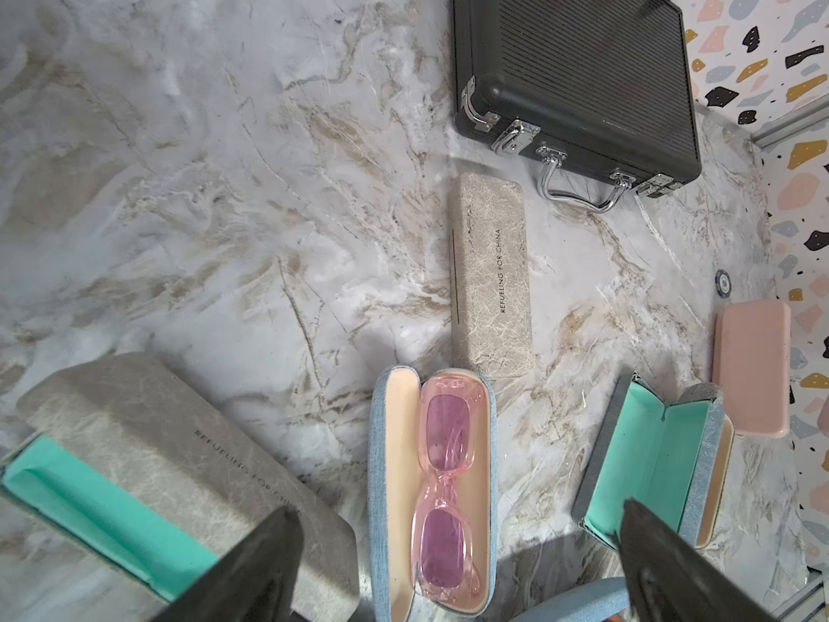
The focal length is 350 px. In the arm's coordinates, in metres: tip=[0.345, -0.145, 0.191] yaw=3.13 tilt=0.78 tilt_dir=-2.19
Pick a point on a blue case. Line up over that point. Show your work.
Blue case: pixel (379, 486)
Going straight down, the gripper lands at: (337, 434)
Error right in the picture ≈ 0.017 m
Error up in the picture ≈ -0.024 m
Picture right, in the arm's axes = (cos(yaw), sin(yaw)) = (cos(3.13), sin(3.13)) = (-1.000, 0.012)
Picture up, in the arm's axes = (-sin(yaw), cos(yaw)) = (-0.012, -1.000)
Move = error right × picture right + error up × picture up = 0.017 × (-1.000, 0.012) + (-0.024) × (-0.012, -1.000) = (-0.017, 0.024) m
Target = tip + move = (0.345, -0.145) + (-0.017, 0.024) = (0.328, -0.121) m
Distance to move = √((-0.017)² + 0.024²) = 0.029 m
Lined up already (within 0.02 m)? 0.029 ≥ 0.02, so no
